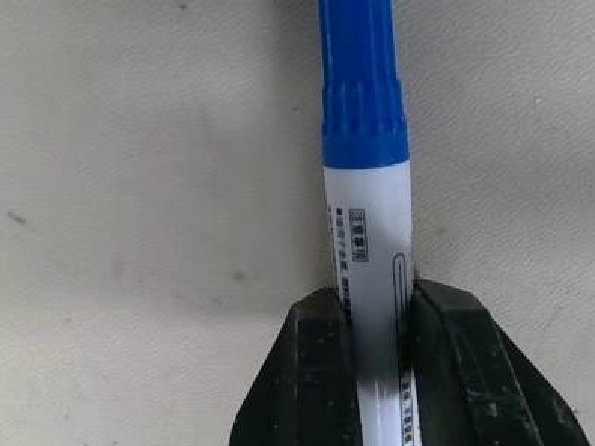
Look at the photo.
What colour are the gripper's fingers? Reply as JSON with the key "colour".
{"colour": "black"}
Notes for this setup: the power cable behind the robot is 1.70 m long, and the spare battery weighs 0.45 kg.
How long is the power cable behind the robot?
1.70 m long
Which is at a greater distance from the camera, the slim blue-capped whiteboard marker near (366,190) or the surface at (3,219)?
The surface at (3,219) is the farther one.
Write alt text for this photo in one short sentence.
A black gripper holds a pen with a cap over a pale, textured surface.
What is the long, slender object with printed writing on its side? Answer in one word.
Marker
